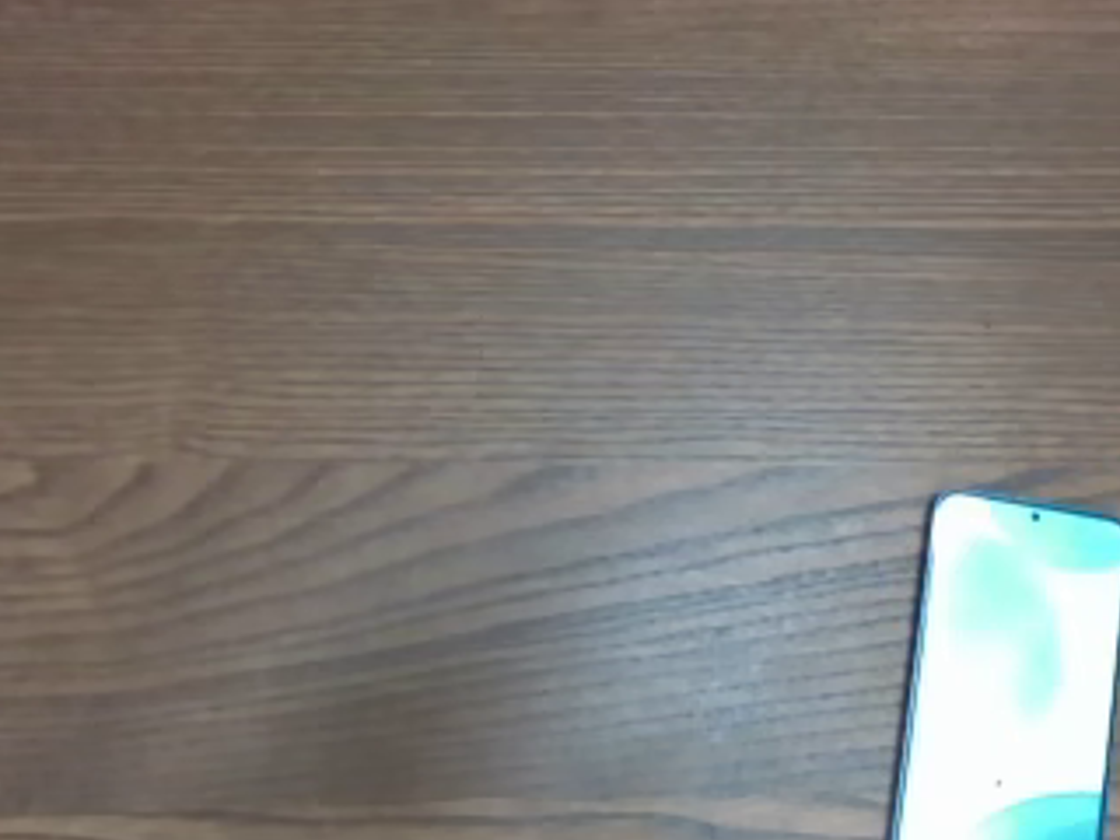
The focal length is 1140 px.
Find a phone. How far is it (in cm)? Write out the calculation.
Pixel: (1023, 589)
Endpoints: (908, 709), (1109, 732)
Apparent size = √((1109 - 908)² + (732 - 709)²) = 202 px
True size ≈ 7.4 cm
Distance from the camera = focal length · true size / apparent size = 1140 · 7.4 / 202 = 41.8 cm
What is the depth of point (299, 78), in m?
0.42
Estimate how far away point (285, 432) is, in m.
0.40
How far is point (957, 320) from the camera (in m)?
0.43
